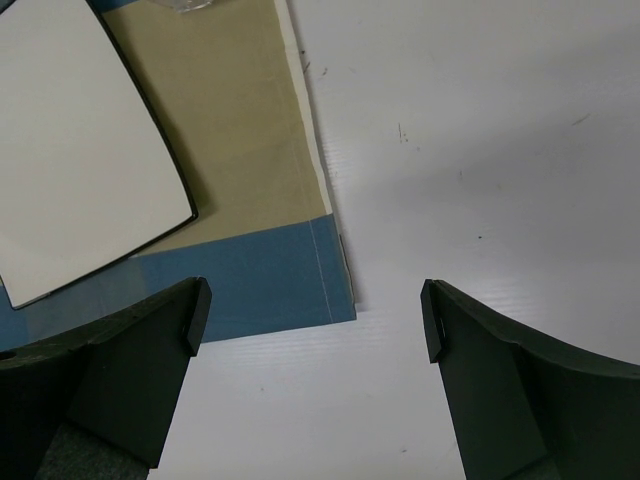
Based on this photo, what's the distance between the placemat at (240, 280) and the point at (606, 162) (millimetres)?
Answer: About 290 mm.
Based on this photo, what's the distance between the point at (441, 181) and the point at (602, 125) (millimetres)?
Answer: About 113 mm.
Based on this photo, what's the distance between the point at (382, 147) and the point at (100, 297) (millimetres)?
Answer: About 288 mm.
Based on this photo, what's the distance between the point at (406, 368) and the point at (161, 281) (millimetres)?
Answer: About 227 mm.
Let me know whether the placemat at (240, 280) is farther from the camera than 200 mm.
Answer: Yep.
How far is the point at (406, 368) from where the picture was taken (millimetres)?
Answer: About 334 mm.
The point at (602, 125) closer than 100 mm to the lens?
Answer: Nope.
